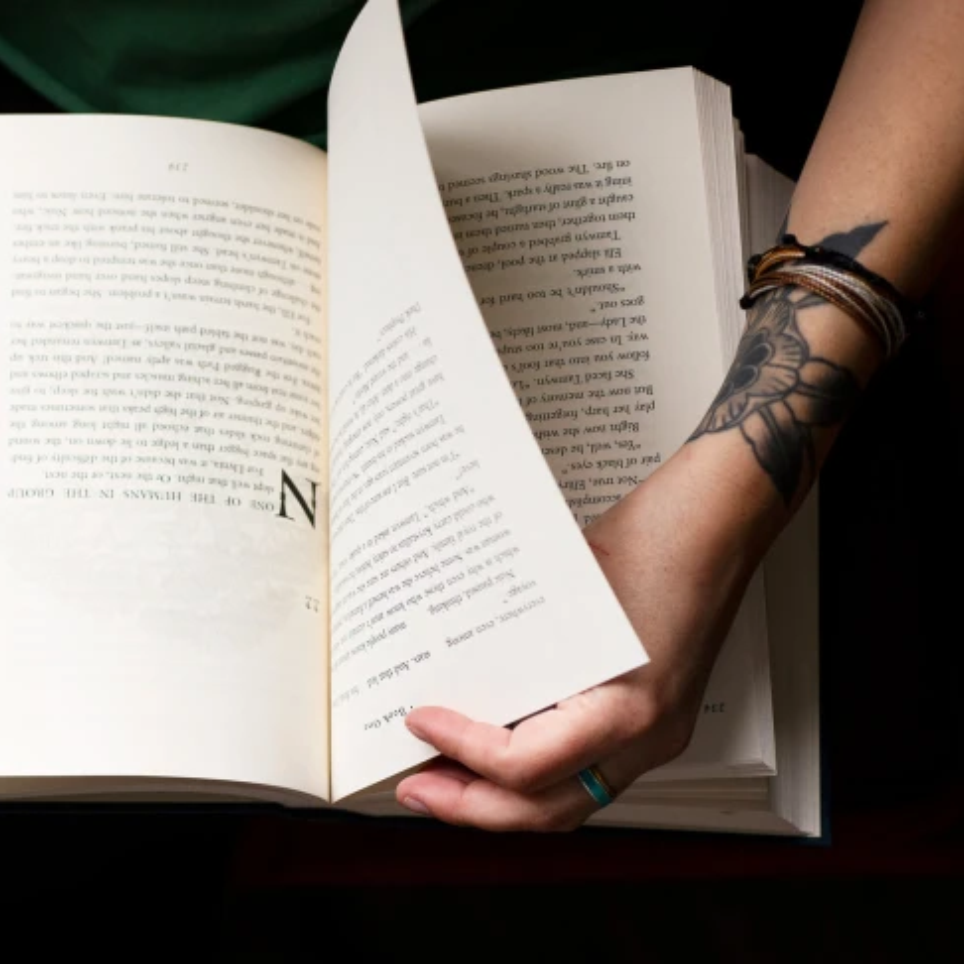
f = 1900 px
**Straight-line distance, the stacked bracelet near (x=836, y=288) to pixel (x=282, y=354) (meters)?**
0.198 m.

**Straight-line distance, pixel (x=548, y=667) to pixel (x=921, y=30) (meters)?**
0.254 m.

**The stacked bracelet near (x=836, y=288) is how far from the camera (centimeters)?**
64.3 cm.

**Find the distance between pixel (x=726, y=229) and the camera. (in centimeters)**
68.8 cm.

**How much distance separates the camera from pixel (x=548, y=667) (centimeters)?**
59.4 cm.

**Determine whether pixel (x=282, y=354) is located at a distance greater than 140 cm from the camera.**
Nope.

